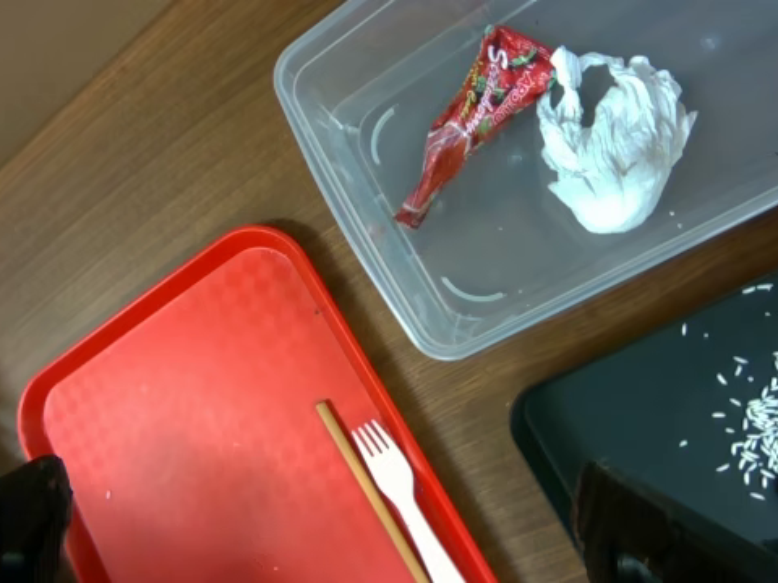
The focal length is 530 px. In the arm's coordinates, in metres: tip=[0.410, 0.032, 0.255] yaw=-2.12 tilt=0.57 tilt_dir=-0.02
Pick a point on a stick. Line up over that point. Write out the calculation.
Stick: at (323, 410)
Going straight down, the gripper lands at: (447, 365)
Error right in the picture ~ -0.085 m
Error up in the picture ~ -0.034 m
Picture right, in the arm's axes = (cos(yaw), sin(yaw)) = (cos(-2.12), sin(-2.12)) = (-0.522, -0.853)
Picture up, in the arm's axes = (-sin(yaw), cos(yaw)) = (0.853, -0.522)
Move = error right * picture right + error up * picture up = -0.085 * (-0.522, -0.853) + (-0.034) * (0.853, -0.522) = (0.015, 0.090) m
New position = tip + move = (0.410, 0.032) + (0.015, 0.090) = (0.425, 0.122) m
Distance to move = sqrt(0.015**2 + 0.090**2) = 0.091 m
Lined up already (within 0.02 m)? 0.091 >= 0.02, so no
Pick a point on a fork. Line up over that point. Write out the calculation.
Fork: at (388, 467)
Going straight down, the gripper lands at: (447, 365)
Error right in the picture ~ -0.038 m
Error up in the picture ~ -0.069 m
Picture right, in the arm's axes = (cos(yaw), sin(yaw)) = (cos(-2.12), sin(-2.12)) = (-0.522, -0.853)
Picture up, in the arm's axes = (-sin(yaw), cos(yaw)) = (0.853, -0.522)
Move = error right * picture right + error up * picture up = -0.038 * (-0.522, -0.853) + (-0.069) * (0.853, -0.522) = (-0.039, 0.068) m
New position = tip + move = (0.410, 0.032) + (-0.039, 0.068) = (0.371, 0.100) m
Distance to move = sqrt((-0.039)**2 + 0.068**2) = 0.078 m
Lined up already (within 0.02 m)? 0.078 >= 0.02, so no
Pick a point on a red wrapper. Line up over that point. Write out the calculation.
Red wrapper: at (508, 81)
Going straight down, the gripper lands at: (447, 365)
Error right in the picture ~ 0.041 m
Error up in the picture ~ 0.176 m
Picture right, in the arm's axes = (cos(yaw), sin(yaw)) = (cos(-2.12), sin(-2.12)) = (-0.522, -0.853)
Picture up, in the arm's axes = (-sin(yaw), cos(yaw)) = (0.853, -0.522)
Move = error right * picture right + error up * picture up = 0.041 * (-0.522, -0.853) + 0.176 * (0.853, -0.522) = (0.129, -0.127) m
New position = tip + move = (0.410, 0.032) + (0.129, -0.127) = (0.539, -0.095) m
Distance to move = sqrt(0.129**2 + (-0.127)**2) = 0.181 m
Lined up already (within 0.02 m)? 0.181 >= 0.02, so no
